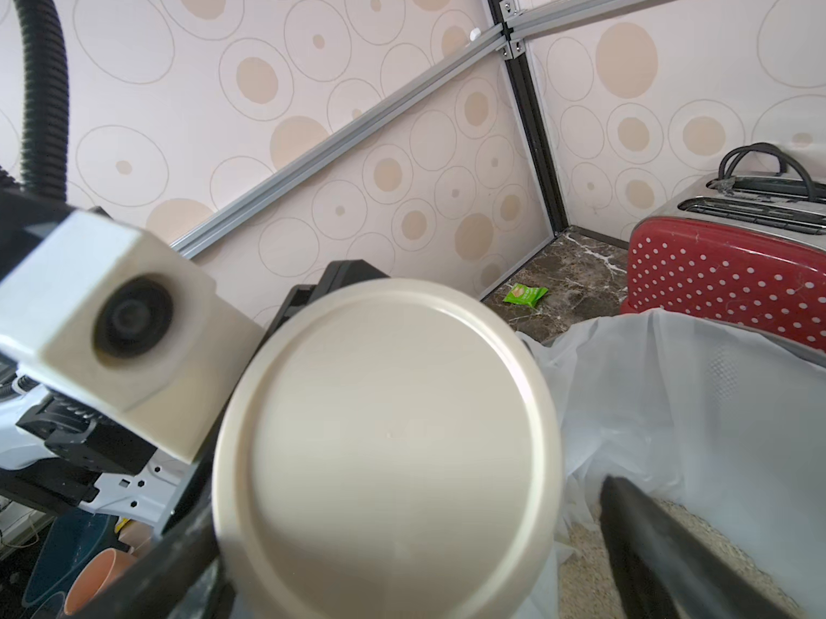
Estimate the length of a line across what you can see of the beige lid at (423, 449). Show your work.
Actual span ≈ 7.3 cm
Edge pixels: (217, 449), (560, 449)
Span in pixels = 560 − 217 = 343 px
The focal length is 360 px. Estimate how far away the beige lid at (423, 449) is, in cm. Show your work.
Distance = focal length × actual span ÷ span in pixels = 360 × 7.3 ÷ 343 = 7.7 cm
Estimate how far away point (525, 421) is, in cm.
8.0
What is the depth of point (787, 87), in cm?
42.6
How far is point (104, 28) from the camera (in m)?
0.46
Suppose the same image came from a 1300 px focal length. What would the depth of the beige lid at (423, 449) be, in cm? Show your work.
Distance = focal length × actual span ÷ span in pixels = 1300 × 7.3 ÷ 343 = 27.7 cm
